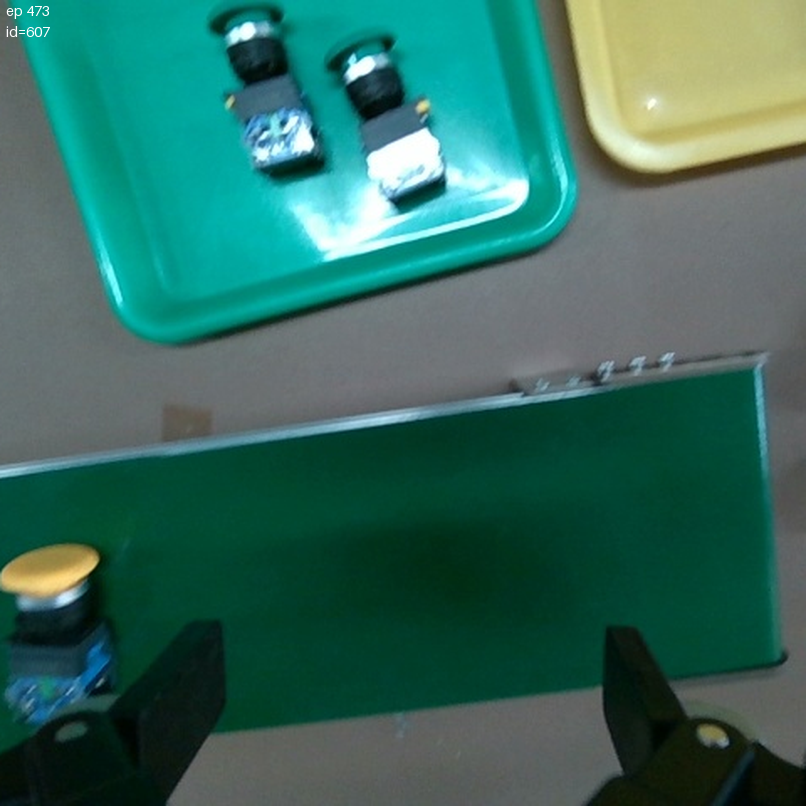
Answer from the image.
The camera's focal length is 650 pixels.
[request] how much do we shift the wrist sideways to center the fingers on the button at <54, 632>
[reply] left: 18.1 centimeters
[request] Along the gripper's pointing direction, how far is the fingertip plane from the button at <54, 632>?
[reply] approx. 13.6 centimeters
